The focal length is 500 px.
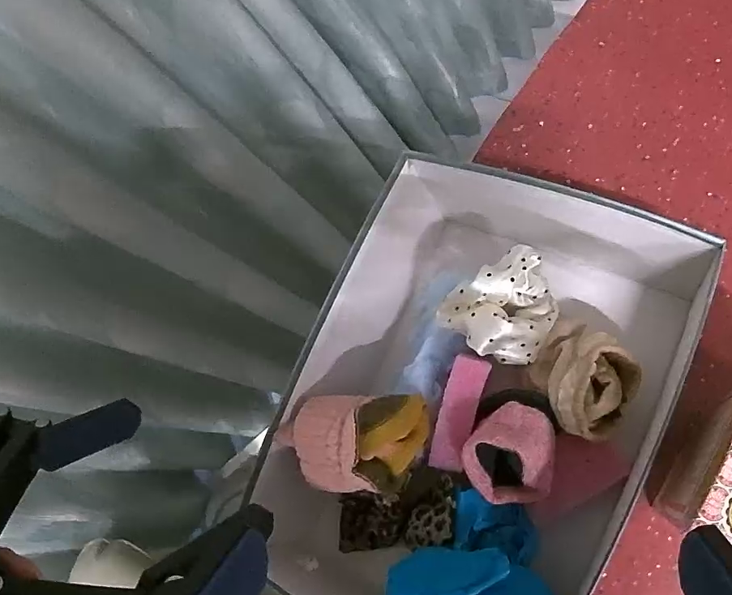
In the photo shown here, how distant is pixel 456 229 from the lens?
38.4 centimetres

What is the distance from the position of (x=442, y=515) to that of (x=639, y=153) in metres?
0.305

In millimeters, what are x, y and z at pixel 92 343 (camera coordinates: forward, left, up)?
(582, 361, -43)

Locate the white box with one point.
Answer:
(678, 349)

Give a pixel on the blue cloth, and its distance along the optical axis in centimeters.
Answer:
[475,584], 22.8 centimeters

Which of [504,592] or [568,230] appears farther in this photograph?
[568,230]

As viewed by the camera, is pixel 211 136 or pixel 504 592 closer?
pixel 504 592

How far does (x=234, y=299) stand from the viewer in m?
0.771

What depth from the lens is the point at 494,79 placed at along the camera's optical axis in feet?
3.519

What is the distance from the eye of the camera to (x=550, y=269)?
335mm

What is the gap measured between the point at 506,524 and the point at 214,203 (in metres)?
0.555

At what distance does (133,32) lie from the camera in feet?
1.464

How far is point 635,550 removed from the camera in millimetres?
251

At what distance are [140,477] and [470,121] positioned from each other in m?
1.019

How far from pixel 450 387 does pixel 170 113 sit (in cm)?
45.6

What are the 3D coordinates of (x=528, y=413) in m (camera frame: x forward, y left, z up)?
(0.274, -0.094, -0.067)

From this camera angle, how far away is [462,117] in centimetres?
107.6

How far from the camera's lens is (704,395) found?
261 millimetres

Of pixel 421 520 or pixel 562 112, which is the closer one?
pixel 421 520
